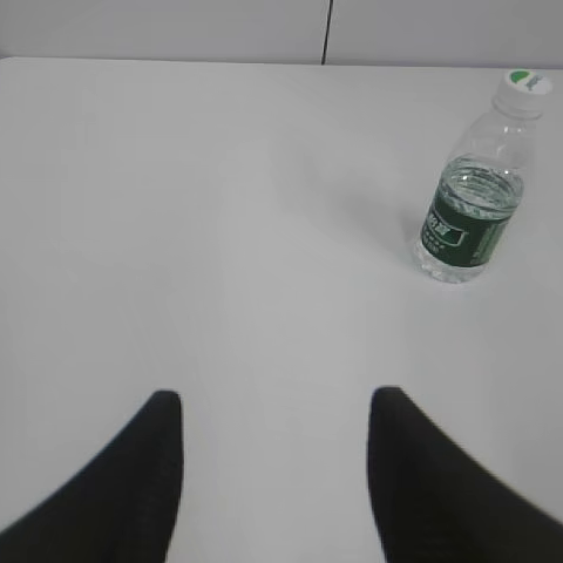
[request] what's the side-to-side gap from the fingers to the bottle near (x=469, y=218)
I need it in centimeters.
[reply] 15.0 cm right
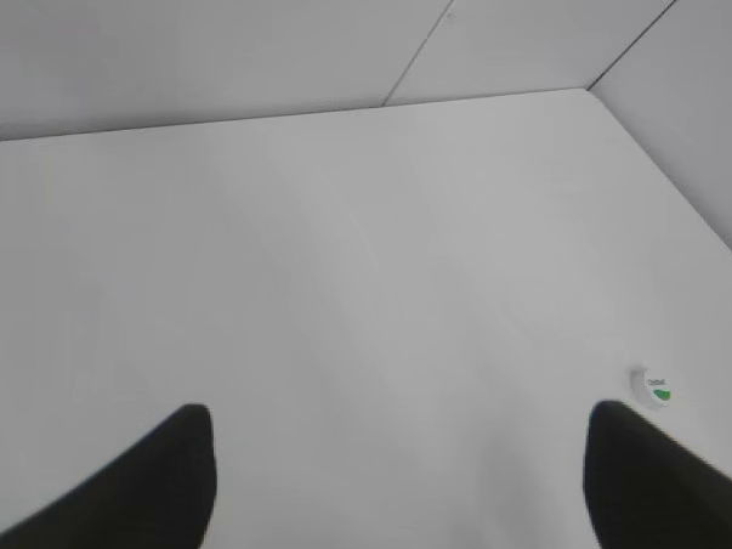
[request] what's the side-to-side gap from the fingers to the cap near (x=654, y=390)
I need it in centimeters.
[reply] 20.5 cm right
